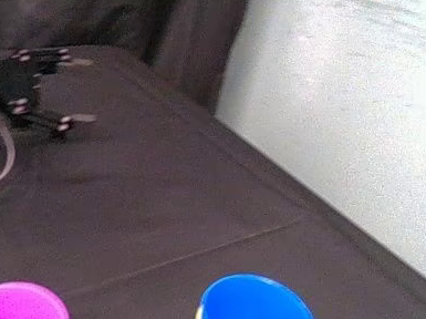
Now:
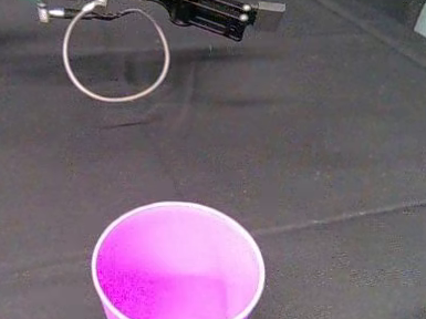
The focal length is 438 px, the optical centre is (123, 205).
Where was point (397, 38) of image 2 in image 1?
[197, 119]
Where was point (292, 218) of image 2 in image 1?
[114, 274]
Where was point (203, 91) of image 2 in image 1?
[47, 172]
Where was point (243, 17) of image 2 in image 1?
[63, 126]
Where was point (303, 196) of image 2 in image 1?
[123, 255]
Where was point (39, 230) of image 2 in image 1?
out of view
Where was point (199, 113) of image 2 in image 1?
[44, 192]
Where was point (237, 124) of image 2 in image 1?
[74, 200]
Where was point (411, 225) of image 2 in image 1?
[196, 269]
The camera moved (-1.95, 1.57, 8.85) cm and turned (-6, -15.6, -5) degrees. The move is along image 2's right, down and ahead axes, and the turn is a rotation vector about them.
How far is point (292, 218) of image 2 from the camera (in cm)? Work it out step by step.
Match in image 1: (114, 274)
Lens distortion: small
Without the rotation = (114, 274) rotated by (6, 15.6, 5) degrees = (231, 233)
Disparity in x = 231 − 292 = -61 px
Pixels from centre = 231 − 123 = 108 px
Depth = (focal length × move right − pixels from centre × move ahead) / disparity = (438 × (-1.95) − 108 × 8.85) / (-61) = (-854.1 − 955.8) / (-61) = -1809.9 / (-61) = 29.7 cm
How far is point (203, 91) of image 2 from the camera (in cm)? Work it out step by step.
Match in image 1: (47, 172)
Lens distortion: small
Without the rotation = (47, 172) rotated by (6, 15.6, 5) degrees = (172, 124)
Disparity in y = 124 − 91 = 33 px
Pixels from centre = 124 − 205 = -81 px
Depth = (focal length × move down − pixels from centre × move ahead) / disparity = (438 × 1.57 − (-81) × 8.85) / 33 = (687.66 − (-716.85)) / 33 = 1404.51 / 33 = 42.6 cm
